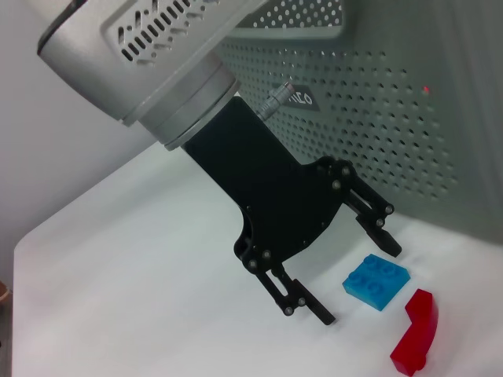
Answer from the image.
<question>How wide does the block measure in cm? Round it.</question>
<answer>3cm</answer>
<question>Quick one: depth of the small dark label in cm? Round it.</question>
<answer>35cm</answer>
